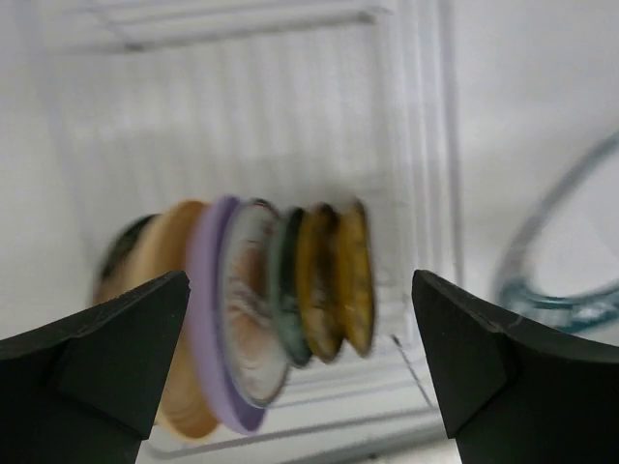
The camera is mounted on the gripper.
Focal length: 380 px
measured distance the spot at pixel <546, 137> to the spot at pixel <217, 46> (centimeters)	37.0
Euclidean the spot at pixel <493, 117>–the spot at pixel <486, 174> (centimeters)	6.2
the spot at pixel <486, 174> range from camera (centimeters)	42.6
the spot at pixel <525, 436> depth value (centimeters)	7.4
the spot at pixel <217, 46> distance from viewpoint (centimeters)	37.6
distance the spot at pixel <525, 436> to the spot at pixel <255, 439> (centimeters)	47.7
